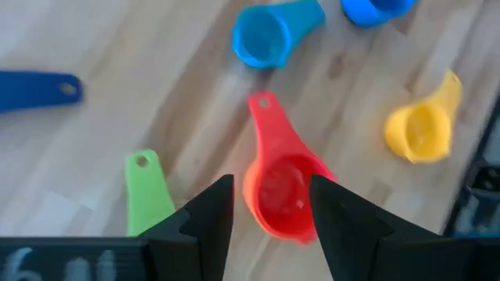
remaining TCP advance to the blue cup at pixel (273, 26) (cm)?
20.1 cm
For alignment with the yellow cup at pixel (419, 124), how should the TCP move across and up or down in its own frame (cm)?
Right: 21.0 cm, down: 3.5 cm
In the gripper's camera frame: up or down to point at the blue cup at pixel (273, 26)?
Up
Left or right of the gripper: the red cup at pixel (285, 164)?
Right
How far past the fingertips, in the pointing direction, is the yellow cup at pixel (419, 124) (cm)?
22.4 cm
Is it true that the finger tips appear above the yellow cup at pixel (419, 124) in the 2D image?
No
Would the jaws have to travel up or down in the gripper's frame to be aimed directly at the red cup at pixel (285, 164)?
Down
